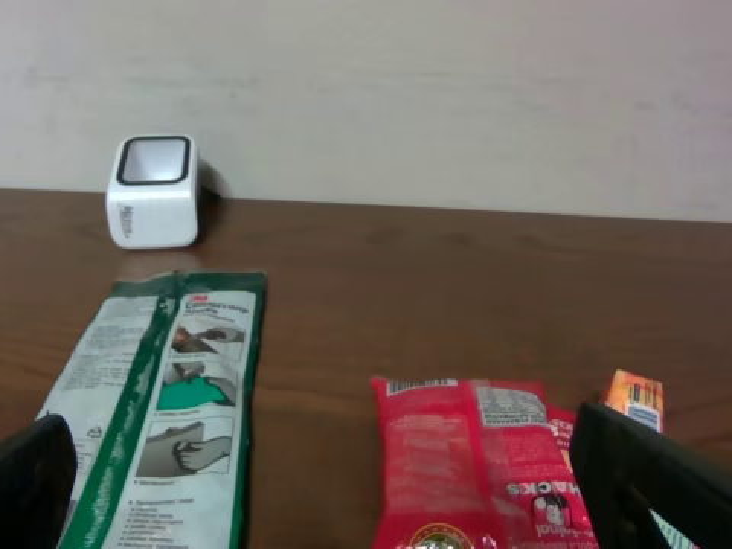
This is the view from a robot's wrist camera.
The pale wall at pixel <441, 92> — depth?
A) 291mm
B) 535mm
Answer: B) 535mm
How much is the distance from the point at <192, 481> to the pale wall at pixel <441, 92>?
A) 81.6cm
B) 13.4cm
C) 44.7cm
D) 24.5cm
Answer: C) 44.7cm
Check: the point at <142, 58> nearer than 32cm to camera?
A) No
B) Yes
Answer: A) No
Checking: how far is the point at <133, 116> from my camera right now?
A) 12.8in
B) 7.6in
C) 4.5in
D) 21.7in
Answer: D) 21.7in
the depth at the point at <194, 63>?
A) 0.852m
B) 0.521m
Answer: B) 0.521m
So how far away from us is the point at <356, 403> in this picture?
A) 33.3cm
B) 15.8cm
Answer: A) 33.3cm
